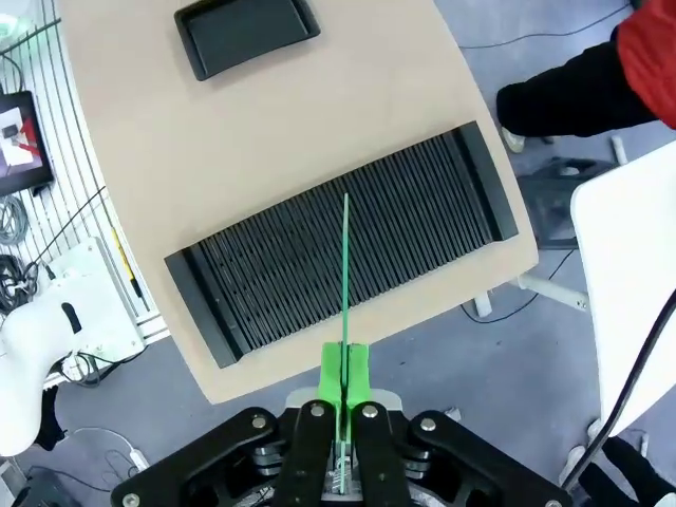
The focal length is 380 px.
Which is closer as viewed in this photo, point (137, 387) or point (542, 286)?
point (542, 286)

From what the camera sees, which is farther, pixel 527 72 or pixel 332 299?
pixel 527 72

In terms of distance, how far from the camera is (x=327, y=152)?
0.53m

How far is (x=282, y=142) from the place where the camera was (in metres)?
0.52

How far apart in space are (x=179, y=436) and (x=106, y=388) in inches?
16.51

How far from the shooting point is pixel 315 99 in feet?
1.70

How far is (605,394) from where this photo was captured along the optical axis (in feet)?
2.10

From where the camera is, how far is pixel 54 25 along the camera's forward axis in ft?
1.83

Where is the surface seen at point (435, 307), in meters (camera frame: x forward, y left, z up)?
(0.572, -0.152, -0.069)

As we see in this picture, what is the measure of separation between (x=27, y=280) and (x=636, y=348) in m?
1.33

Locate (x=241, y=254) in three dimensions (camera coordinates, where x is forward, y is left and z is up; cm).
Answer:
(51.8, 13.6, 1.3)

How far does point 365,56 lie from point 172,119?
1.010 feet

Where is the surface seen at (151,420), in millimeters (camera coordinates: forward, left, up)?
(1519, 878, -740)

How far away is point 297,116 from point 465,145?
0.806 ft

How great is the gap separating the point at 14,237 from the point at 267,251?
61.6cm

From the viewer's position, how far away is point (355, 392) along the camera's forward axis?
0.12m

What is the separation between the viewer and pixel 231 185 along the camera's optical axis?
52.6 cm

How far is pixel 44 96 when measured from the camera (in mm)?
587

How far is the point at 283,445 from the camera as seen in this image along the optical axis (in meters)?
0.10

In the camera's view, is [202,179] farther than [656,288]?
No

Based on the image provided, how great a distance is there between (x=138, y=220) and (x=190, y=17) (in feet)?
1.09

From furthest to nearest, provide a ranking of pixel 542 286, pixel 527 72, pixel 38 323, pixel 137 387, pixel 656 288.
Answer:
pixel 137 387 > pixel 527 72 > pixel 542 286 > pixel 656 288 > pixel 38 323

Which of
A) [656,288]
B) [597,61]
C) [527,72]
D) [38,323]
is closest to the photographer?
[38,323]
